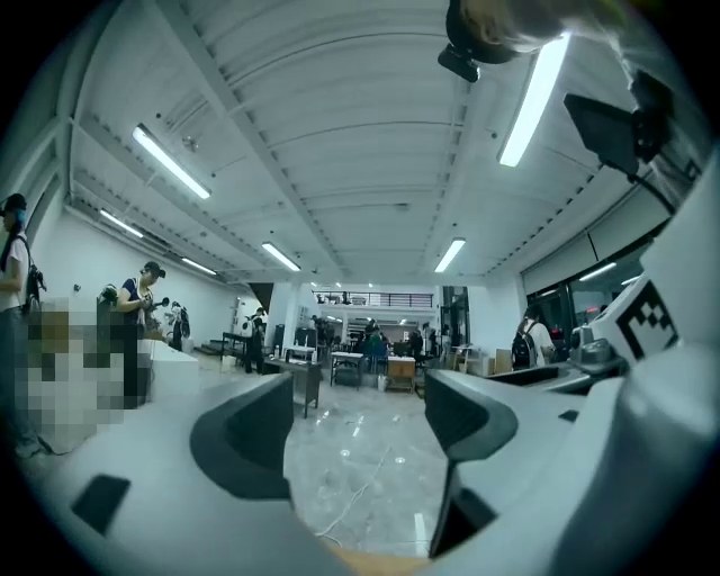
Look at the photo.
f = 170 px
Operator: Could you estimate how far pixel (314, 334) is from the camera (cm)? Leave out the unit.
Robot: 468.4
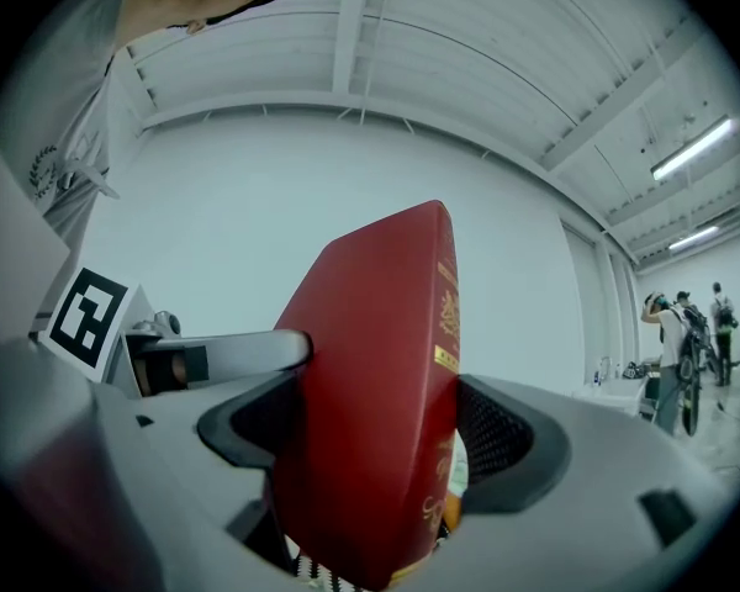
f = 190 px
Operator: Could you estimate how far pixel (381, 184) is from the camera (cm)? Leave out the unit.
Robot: 92.2
